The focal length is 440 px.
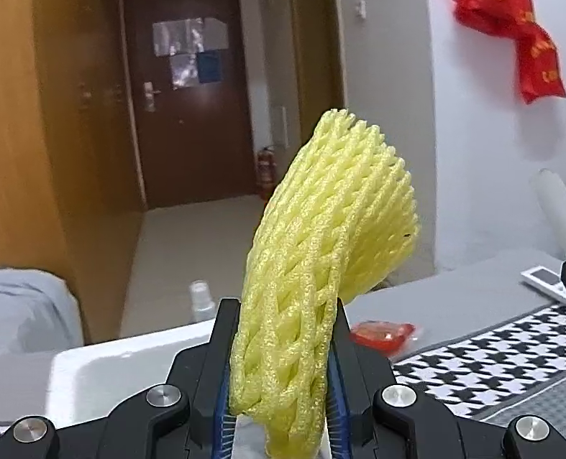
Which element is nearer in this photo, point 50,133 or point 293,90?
point 50,133

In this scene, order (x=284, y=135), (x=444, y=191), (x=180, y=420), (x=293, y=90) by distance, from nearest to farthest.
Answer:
(x=180, y=420) < (x=444, y=191) < (x=293, y=90) < (x=284, y=135)

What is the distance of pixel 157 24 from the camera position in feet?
11.152

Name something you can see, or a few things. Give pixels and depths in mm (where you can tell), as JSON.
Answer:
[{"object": "yellow foam net sleeve", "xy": [323, 265]}, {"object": "tube", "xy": [561, 210], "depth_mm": 174}]

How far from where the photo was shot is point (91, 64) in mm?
2023

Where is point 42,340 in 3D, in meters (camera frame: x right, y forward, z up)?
(-0.690, 1.120, -0.333)

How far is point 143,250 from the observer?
294.1 centimetres

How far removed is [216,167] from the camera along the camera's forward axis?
390.2 cm

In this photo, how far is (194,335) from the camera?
0.927 feet

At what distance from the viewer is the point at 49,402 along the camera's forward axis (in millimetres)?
215

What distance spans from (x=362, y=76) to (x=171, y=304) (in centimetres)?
145.6

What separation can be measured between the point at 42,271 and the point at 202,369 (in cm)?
149.3

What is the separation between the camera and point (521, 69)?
1381mm

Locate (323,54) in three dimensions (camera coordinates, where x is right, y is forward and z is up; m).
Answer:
(0.261, 2.678, 1.115)

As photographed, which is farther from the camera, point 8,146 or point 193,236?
point 193,236

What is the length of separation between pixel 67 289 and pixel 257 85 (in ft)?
9.465

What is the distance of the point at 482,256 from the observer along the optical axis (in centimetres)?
161.0

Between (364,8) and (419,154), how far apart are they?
0.713 m
